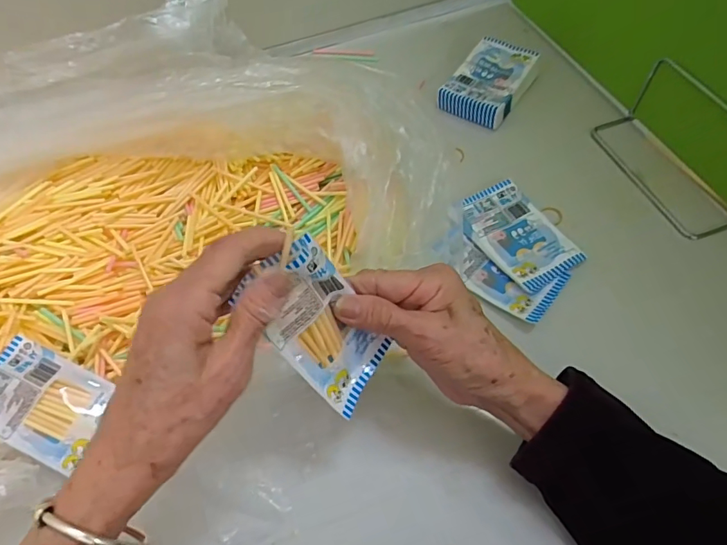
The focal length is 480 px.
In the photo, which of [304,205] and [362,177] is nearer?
[362,177]

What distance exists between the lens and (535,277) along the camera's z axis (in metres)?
0.406

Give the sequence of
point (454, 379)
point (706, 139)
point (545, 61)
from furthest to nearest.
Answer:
point (545, 61) → point (706, 139) → point (454, 379)

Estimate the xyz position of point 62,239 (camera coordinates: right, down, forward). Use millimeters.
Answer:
(-257, -28, 392)

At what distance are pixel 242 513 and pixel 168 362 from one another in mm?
174

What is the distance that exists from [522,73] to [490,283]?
0.807 feet

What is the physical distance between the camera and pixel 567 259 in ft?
1.349

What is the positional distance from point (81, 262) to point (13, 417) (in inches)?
5.05

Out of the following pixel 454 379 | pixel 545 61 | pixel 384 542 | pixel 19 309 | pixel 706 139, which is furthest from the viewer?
pixel 545 61

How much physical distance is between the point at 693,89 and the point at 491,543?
1.330 feet

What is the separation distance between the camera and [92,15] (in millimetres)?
566

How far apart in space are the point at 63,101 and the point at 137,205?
10.9 cm

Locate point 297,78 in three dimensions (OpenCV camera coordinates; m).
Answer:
(-0.058, -0.169, 0.413)

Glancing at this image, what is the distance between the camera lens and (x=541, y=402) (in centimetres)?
28.2

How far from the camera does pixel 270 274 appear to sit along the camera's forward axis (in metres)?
0.234

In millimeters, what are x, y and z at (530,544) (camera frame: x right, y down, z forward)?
(106, 174, 313)

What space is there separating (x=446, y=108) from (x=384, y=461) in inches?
14.05

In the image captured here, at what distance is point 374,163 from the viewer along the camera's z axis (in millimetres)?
401

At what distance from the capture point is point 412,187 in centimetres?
38.8

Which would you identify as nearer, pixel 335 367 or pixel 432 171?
pixel 335 367

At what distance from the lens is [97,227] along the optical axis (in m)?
0.394

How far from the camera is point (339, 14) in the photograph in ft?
1.936

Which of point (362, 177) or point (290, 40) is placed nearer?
point (362, 177)
